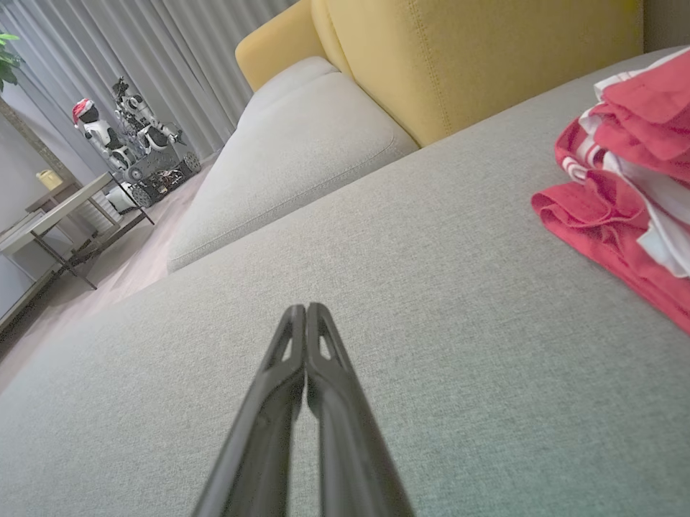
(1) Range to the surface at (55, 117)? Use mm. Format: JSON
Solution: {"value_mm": 3284}
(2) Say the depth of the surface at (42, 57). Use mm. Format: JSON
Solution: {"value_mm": 3047}
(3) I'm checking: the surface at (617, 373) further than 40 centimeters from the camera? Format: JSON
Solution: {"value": false}
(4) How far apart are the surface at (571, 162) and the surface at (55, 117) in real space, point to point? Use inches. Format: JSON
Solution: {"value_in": 177.5}
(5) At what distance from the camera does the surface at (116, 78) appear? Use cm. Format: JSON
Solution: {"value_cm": 322.8}
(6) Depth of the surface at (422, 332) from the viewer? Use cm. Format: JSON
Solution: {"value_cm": 22.3}
